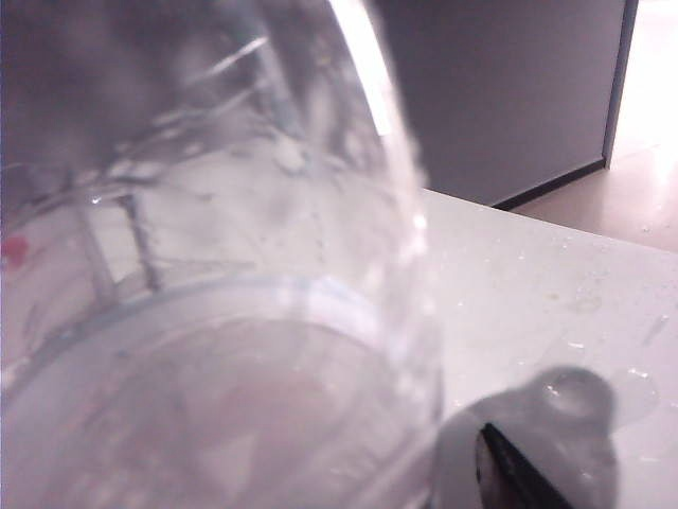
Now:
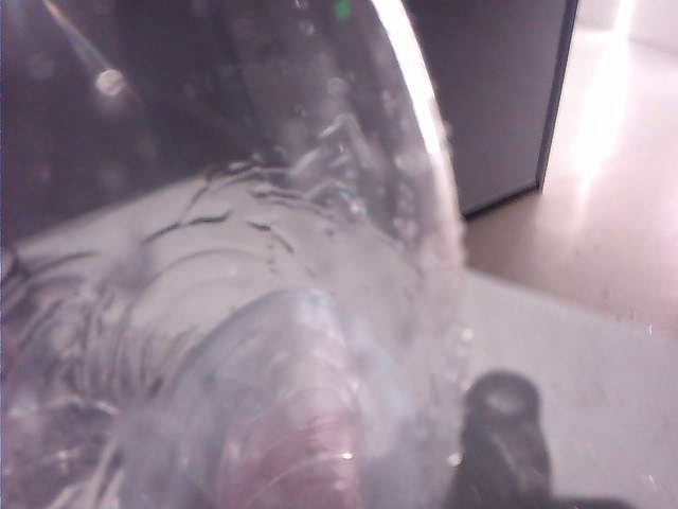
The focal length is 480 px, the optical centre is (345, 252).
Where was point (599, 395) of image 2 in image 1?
[599, 301]
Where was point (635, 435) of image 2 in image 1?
[629, 332]
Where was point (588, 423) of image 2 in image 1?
[583, 323]
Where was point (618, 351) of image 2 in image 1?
[626, 267]
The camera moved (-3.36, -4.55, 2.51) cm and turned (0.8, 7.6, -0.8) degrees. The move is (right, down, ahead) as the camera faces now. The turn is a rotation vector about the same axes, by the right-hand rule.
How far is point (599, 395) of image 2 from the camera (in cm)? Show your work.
Same point in image 1: (599, 301)
Lens distortion: small
Corrected for the turn = (599, 301) rotated by (-0.8, -7.6, 0.8) degrees = (522, 308)
Shift in y = 308 - 395 = -87 px
Pixels from centre = 308 - 252 = 56 px
Depth = (focal length * move down - pixels from centre * move ahead) / shift = (480 * (-4.55) - 56 * 2.51) / (-87) = (-2184 - 140.56) / (-87) = -2324.56 / (-87) = 26.7 cm
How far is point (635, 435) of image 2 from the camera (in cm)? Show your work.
Same point in image 1: (629, 332)
Lens distortion: small
Corrected for the turn = (629, 332) rotated by (-0.8, -7.6, 0.8) degrees = (548, 337)
Shift in y = 337 - 435 = -98 px
Pixels from centre = 337 - 252 = 85 px
Depth = (focal length * move down - pixels from centre * move ahead) / shift = (480 * (-4.55) - 85 * 2.51) / (-98) = (-2184 - 213.35) / (-98) = -2397.35 / (-98) = 24.5 cm
